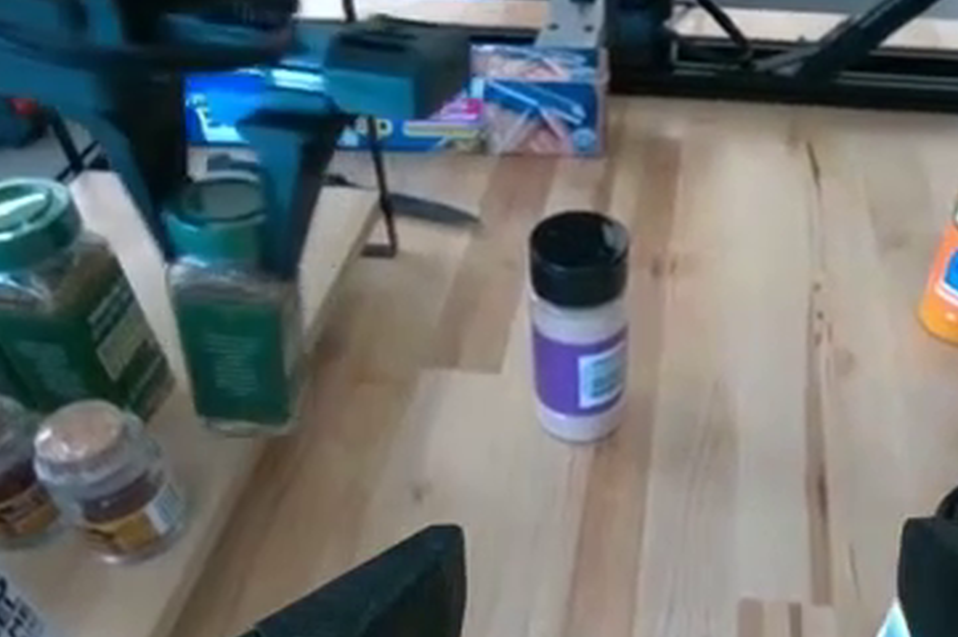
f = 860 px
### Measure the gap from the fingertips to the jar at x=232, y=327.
Something like 272 millimeters.

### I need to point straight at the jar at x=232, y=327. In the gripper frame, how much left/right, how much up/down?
Go 151 millimeters left and 26 millimeters down.

